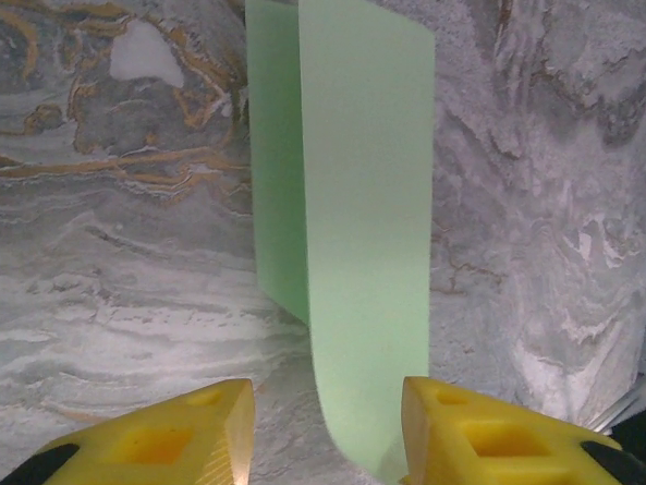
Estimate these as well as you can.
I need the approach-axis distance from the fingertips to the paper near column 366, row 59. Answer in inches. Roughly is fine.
Approximately 3 inches
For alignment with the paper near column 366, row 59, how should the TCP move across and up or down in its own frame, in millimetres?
Right by 13 millimetres, up by 65 millimetres
